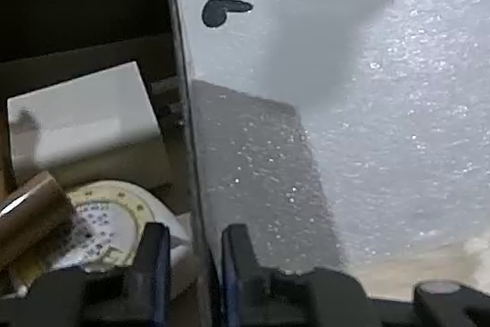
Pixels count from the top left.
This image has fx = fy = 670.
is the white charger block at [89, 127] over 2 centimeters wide yes
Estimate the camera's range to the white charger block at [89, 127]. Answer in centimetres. Maybe 21.9 centimeters.
